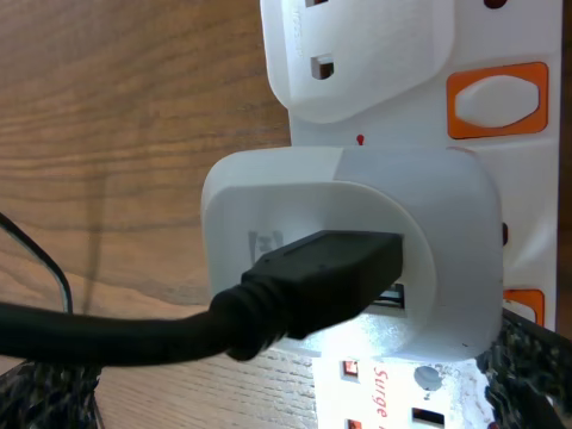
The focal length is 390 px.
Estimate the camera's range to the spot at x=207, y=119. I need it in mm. 155 mm
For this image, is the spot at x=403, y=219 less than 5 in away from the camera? yes
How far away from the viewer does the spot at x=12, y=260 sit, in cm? 24.8 cm
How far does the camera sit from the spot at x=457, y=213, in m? 0.072 m
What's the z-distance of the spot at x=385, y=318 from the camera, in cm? 7.7 cm
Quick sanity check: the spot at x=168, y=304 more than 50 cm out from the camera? no
